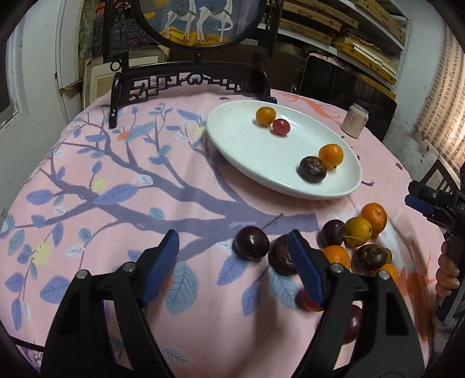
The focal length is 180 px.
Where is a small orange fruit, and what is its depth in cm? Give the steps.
Position in the image: (265, 115)
Edge pixels: (257, 109), (272, 122)
Apparent size = √((272 - 257)² + (122 - 109)²) = 20 px
Physical size ≈ 3.5 cm
Depth = focal length × physical size / apparent size = 180 × 3.5 / 20 = 31.5 cm
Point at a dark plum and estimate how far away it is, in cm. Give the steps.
Position in the image: (251, 242)
Edge pixels: (235, 235), (267, 252)
Apparent size = √((267 - 235)² + (252 - 235)²) = 36 px
Physical size ≈ 3.0 cm
Depth = focal length × physical size / apparent size = 180 × 3.0 / 36 = 15.0 cm
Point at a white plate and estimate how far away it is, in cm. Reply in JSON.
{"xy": [247, 151], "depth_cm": 25.3}
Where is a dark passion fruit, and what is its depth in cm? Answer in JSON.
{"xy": [313, 169], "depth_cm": 21.4}
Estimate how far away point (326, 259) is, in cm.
7.8
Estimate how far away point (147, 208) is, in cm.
16.6
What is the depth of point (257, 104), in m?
0.334
